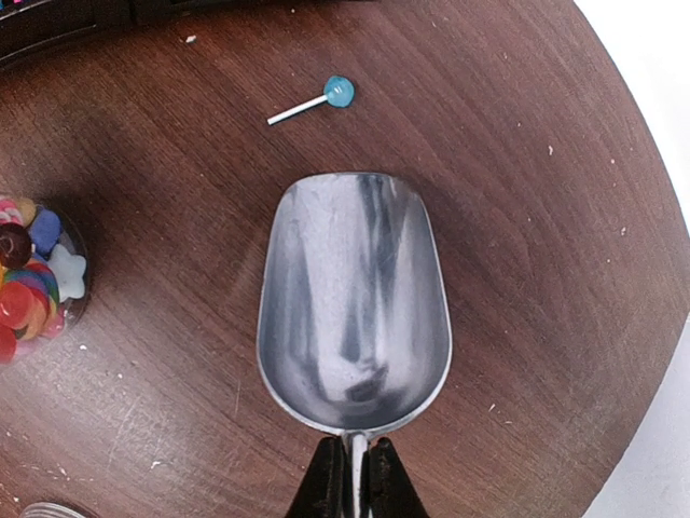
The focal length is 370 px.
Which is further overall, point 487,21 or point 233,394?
point 487,21

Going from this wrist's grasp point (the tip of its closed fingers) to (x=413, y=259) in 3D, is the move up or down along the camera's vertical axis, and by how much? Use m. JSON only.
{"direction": "up", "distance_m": 0.054}

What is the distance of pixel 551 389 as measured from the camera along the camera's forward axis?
225 mm

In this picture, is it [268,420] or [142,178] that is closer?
[142,178]

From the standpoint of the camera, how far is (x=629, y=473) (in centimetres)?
27.5

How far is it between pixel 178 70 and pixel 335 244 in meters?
0.110

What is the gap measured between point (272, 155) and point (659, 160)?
1.240ft

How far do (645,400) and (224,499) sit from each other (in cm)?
41.3

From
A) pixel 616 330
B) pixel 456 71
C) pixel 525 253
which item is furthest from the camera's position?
pixel 616 330

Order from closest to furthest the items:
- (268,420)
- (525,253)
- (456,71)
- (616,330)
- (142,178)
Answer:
(142,178), (268,420), (456,71), (525,253), (616,330)

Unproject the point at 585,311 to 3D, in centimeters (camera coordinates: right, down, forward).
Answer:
(17.6, 4.1, 23.3)

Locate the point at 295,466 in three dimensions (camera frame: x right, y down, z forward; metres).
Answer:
(-0.028, 0.109, 0.167)

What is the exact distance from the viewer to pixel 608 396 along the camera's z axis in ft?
0.841

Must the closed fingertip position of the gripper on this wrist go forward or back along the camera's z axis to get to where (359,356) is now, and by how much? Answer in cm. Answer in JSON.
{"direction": "forward", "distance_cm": 2.0}

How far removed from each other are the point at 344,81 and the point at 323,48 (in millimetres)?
22

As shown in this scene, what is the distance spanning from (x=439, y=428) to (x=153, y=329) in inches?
6.40

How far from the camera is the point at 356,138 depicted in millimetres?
169

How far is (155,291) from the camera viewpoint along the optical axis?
143 millimetres

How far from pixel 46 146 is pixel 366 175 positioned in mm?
149

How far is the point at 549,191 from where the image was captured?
21.4 cm

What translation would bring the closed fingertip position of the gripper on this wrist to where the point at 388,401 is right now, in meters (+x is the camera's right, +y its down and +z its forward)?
(0.009, -0.013, 0.007)

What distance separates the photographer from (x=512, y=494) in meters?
0.223

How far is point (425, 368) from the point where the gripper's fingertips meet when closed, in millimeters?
32

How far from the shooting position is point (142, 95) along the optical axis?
13.6cm

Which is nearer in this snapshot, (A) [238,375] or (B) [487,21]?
(A) [238,375]

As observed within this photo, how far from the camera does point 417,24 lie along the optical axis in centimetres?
17.8

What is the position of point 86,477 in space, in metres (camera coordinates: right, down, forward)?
(-0.136, 0.114, 0.130)
